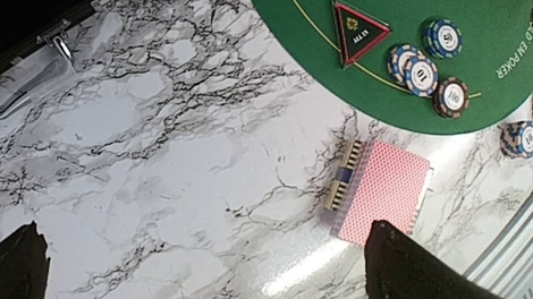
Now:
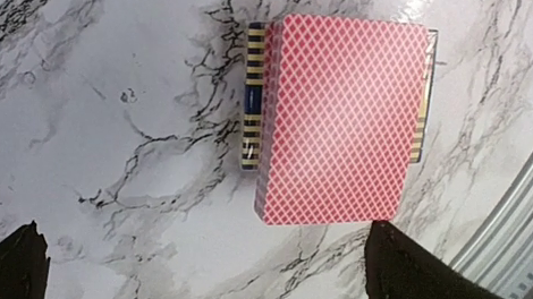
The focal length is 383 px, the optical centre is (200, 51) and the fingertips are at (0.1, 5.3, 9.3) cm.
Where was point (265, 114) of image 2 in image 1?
[352, 183]
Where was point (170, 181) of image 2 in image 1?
[283, 212]
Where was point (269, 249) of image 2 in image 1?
[318, 270]
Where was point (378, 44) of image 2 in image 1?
[408, 163]
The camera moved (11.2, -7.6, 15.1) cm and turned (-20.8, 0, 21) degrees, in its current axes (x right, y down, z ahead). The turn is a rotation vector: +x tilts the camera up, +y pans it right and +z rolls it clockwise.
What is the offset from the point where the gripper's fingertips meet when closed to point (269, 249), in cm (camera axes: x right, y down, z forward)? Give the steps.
Match in image 1: (318, 270)
Lens distortion: too large to triangulate
Depth by eye ≈ 18.8 cm
Right of the camera ≈ 3.7 cm
Down from the camera ≈ 10.8 cm
Offset = (right, down, depth) - fingertips = (3.7, 10.8, 18.8) - (0.1, 5.3, 9.3) = (3.6, 5.5, 9.5) cm
Between the fingers? no
